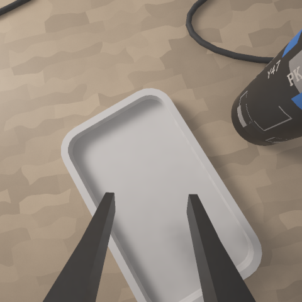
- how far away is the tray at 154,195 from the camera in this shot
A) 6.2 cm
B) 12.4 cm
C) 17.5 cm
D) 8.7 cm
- C)
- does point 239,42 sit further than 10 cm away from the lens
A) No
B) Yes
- B)
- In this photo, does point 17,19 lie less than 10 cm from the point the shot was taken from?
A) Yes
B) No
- B)
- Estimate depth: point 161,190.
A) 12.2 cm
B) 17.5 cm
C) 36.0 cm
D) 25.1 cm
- B)
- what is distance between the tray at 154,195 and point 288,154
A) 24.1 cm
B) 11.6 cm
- B)
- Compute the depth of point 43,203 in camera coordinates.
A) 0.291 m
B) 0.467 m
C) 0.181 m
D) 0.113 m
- C)
